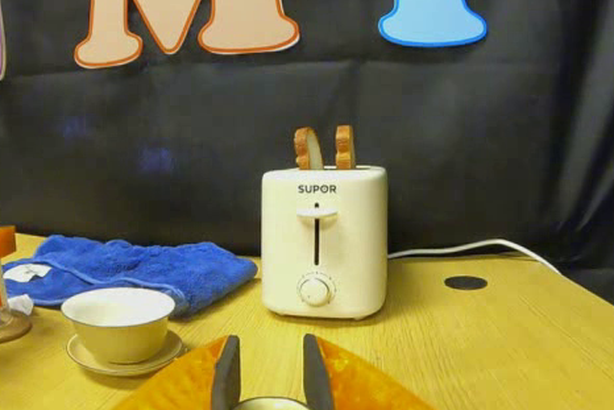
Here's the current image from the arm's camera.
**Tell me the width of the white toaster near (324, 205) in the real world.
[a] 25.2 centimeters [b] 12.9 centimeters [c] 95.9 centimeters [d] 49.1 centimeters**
b

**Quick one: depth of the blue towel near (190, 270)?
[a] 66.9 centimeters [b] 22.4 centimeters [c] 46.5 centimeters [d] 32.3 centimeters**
c

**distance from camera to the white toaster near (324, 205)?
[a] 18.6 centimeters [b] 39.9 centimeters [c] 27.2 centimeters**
b

